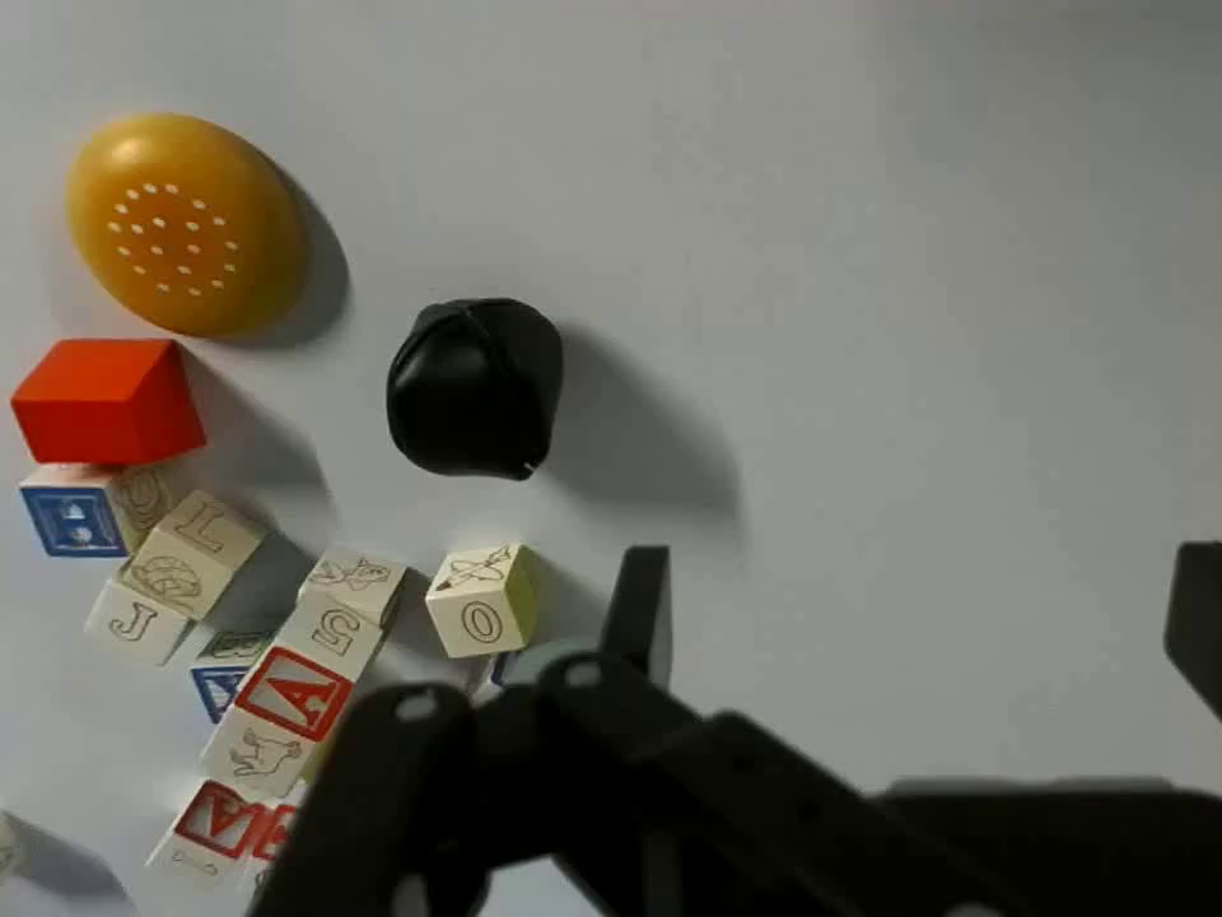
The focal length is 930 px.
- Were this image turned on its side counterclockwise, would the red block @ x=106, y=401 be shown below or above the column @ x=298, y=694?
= below
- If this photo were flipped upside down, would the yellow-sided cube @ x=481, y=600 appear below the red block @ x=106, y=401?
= no
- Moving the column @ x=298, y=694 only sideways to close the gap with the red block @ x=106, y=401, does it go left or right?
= left
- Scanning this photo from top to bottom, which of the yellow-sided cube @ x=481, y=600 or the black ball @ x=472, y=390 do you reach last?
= the yellow-sided cube
